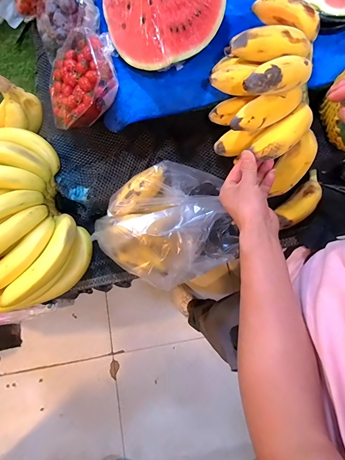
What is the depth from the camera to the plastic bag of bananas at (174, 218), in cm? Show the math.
Edges: (97, 243), (222, 181)
Real size parallel to the image plane ≈ 23.6 cm
Size in pixels = √((222 - 97)² + (243 - 181)²) = 140 px
Focal length ≈ 280 px
Distance = focal length · real size / size in pixels = 280 · 23.6 / 140 = 47.2 cm
